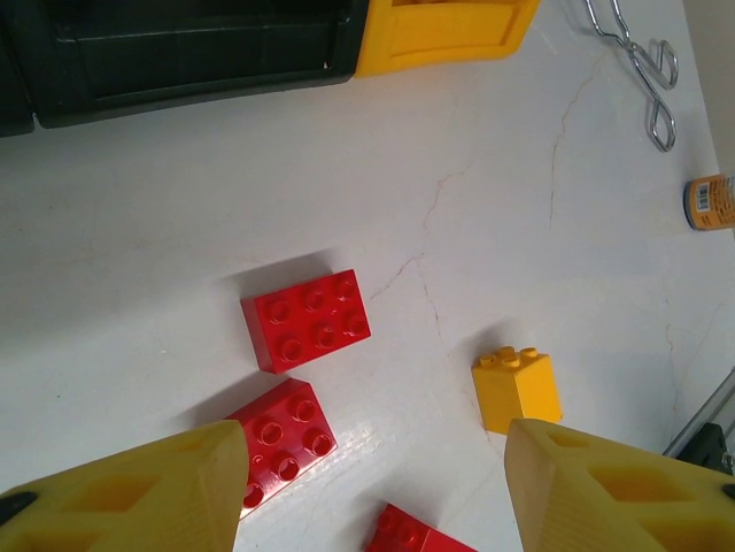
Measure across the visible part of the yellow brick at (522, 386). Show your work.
Real span ≈ 4.5 cm
Endpoints: (476, 397), (555, 379)
Span in pixels = √((555 − 476)² + (397 − 379)²) = 81 px
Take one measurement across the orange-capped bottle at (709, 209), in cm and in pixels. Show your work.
Real span ≈ 5.1 cm
Endpoints: (709, 176), (709, 230)
Span in pixels = 230 − 176 = 54 px
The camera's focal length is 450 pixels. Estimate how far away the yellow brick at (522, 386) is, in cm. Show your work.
Distance from the camera = focal length × real span ÷ span in pixels = 450 × 4.5 ÷ 81 = 25.0 cm
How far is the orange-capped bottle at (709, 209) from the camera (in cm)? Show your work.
Distance from the camera = focal length × real span ÷ span in pixels = 450 × 5.1 ÷ 54 = 42.5 cm
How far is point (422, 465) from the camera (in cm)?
23.8
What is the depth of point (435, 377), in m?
0.247
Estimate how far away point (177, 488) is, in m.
0.066
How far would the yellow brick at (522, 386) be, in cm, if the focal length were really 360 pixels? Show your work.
Distance from the camera = focal length × real span ÷ span in pixels = 360 × 4.5 ÷ 81 = 20.0 cm
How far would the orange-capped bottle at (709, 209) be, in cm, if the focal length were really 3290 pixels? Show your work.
Distance from the camera = focal length × real span ÷ span in pixels = 3290 × 5.1 ÷ 54 = 310.7 cm
